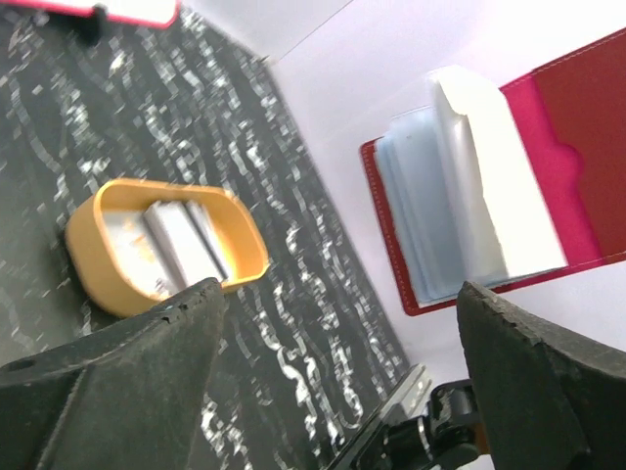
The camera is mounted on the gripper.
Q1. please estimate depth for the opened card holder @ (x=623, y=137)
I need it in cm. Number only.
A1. 17.8

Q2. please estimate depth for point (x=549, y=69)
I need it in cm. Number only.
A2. 19.2

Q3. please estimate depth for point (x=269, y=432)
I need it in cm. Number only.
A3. 39.9

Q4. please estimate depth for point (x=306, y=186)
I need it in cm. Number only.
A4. 78.3

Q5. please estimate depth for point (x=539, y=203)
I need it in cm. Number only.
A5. 18.7

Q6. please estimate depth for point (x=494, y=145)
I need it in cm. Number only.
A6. 17.9

